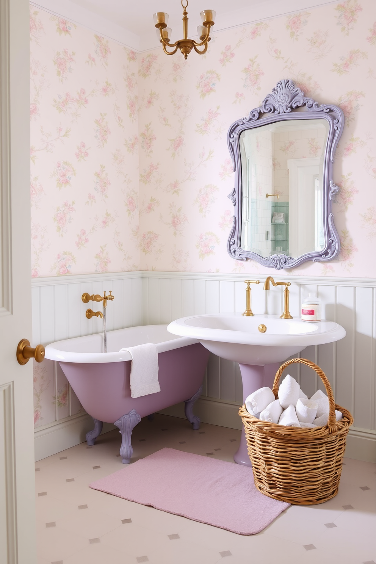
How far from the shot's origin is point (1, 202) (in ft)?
3.95

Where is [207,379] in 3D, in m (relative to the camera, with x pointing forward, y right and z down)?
(3.45, 0.13, 0.67)

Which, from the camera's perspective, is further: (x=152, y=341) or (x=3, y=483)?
(x=152, y=341)

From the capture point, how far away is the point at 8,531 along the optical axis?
1237 mm

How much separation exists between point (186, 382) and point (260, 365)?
630 mm

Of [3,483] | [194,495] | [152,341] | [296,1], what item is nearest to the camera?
[3,483]

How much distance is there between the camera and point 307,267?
9.82 ft

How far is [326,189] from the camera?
2867 millimetres

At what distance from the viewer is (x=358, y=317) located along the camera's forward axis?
9.25 ft

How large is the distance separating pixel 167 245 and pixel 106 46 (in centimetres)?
139

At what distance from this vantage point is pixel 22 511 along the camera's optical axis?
1.26 meters

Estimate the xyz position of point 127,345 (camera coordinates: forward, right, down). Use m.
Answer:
(3.37, -0.41, 0.43)

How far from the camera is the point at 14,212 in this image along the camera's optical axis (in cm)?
123

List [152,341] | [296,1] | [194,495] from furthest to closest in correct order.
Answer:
[152,341] > [296,1] > [194,495]

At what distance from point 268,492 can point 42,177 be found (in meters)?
2.08

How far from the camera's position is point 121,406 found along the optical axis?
270 cm

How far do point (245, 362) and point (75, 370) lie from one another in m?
0.90

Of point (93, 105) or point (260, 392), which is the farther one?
point (93, 105)

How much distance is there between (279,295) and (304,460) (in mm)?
1131

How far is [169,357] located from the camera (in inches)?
115

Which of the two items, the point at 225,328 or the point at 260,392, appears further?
the point at 225,328

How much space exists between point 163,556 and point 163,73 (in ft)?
9.76

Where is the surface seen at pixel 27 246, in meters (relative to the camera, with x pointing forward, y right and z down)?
(1.29, -0.41, -0.09)
